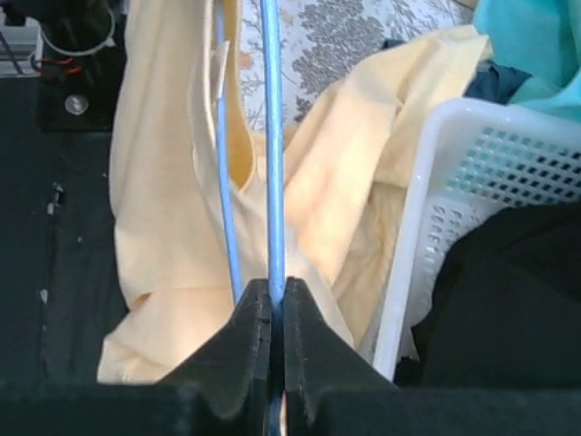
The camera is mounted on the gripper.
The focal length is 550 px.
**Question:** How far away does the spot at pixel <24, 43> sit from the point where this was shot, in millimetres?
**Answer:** 499 millimetres

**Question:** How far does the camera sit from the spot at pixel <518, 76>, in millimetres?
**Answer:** 491 millimetres

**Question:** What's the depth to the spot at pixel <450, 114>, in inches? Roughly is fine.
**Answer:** 16 inches

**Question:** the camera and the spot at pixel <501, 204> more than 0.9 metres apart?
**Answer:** no

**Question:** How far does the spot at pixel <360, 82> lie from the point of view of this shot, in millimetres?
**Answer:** 442 millimetres

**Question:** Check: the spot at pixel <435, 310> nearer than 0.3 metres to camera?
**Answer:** no

